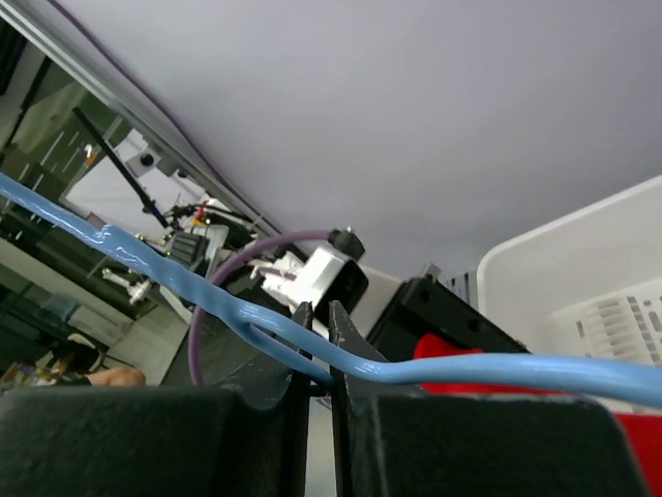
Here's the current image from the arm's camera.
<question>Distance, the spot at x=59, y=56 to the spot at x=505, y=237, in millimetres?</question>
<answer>819 mm</answer>
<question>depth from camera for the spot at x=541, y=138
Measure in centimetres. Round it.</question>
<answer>59 cm</answer>
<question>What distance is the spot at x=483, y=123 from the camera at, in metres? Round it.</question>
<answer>0.60 m</answer>
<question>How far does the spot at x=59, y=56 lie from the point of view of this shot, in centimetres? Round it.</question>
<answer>66 cm</answer>
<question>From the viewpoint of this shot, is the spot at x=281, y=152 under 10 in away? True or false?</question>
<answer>false</answer>
